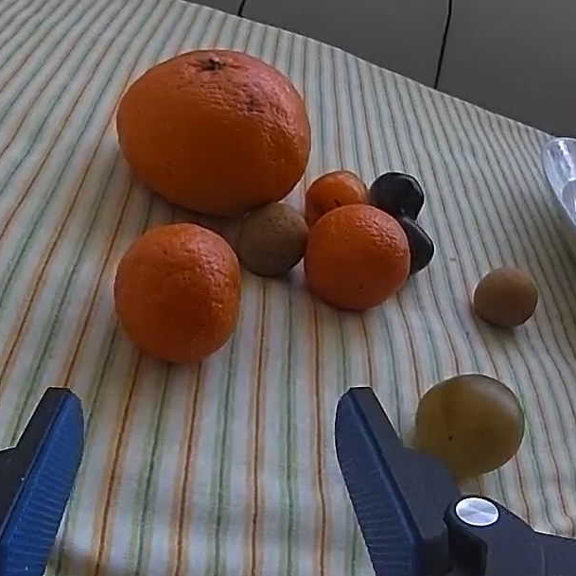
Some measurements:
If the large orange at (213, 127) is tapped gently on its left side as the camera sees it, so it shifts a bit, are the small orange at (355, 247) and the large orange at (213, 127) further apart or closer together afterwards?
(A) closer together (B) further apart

A

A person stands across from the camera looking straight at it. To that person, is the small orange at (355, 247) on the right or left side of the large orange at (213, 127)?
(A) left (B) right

A

